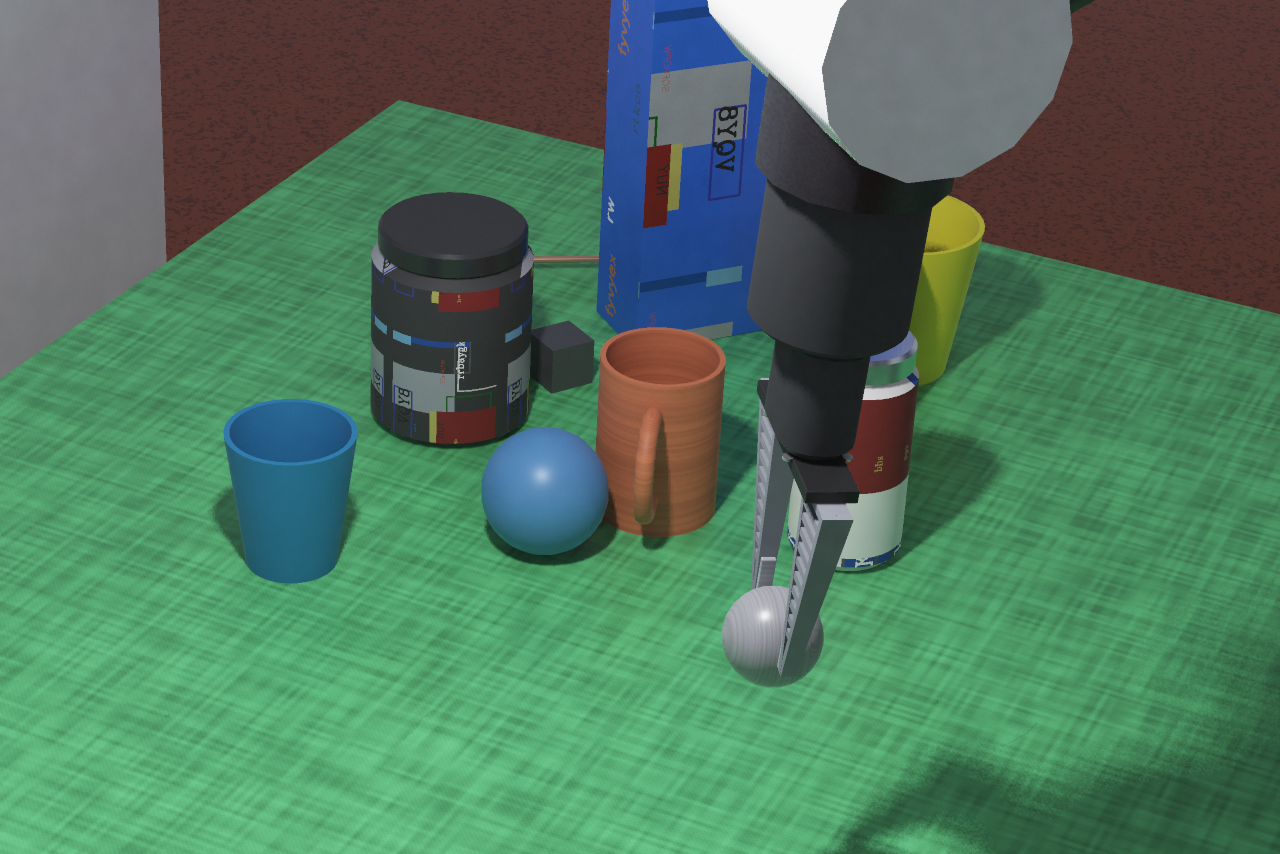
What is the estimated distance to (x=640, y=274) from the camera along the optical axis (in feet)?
5.780

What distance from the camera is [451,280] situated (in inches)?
64.15

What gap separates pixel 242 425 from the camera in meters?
1.552

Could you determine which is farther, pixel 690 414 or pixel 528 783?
pixel 690 414

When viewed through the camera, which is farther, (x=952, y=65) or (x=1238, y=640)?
(x=1238, y=640)

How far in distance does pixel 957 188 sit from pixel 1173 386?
7.927ft

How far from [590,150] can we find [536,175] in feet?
0.183

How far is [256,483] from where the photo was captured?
1.519 m

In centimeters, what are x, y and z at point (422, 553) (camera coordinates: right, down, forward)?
(-11.4, 6.6, 158.5)

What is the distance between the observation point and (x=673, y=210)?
175.0 cm

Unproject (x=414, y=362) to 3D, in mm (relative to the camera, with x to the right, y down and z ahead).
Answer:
(-123, -35, 1653)

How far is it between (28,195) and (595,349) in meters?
0.495

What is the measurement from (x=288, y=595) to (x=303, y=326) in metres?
0.293

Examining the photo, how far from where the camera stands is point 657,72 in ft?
5.580

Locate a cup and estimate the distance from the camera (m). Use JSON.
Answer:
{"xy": [291, 485], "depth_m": 1.516}

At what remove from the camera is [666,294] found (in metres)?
1.777

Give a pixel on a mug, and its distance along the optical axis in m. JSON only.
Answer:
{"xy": [660, 429], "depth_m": 1.578}

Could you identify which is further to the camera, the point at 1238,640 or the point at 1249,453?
the point at 1249,453

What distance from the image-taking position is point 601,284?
1.817 m
